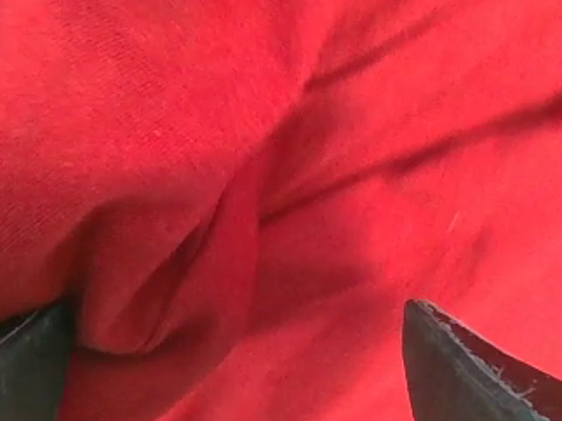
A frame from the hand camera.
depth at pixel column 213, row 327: 14.4 cm
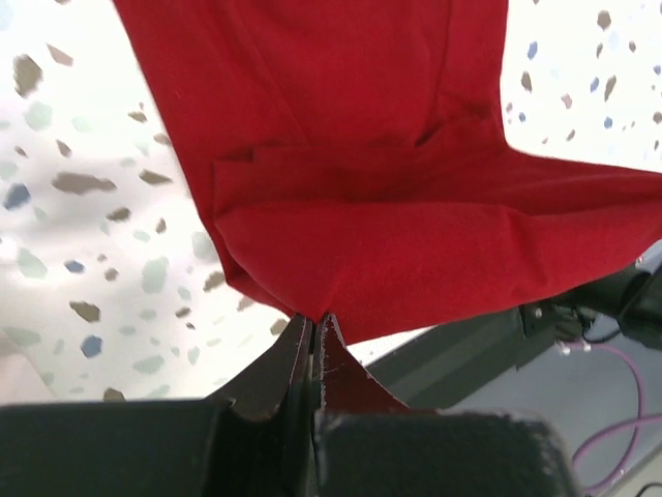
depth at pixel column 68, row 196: 23.4 cm
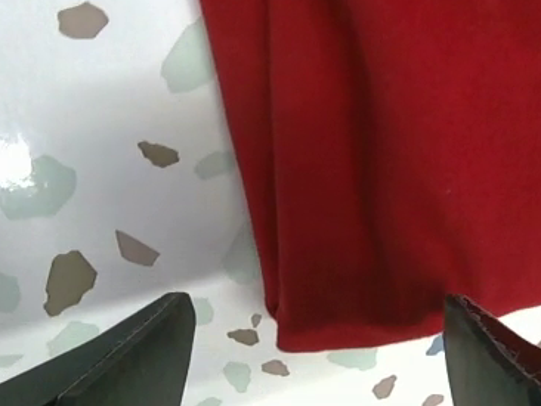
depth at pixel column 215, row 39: 13.9 cm
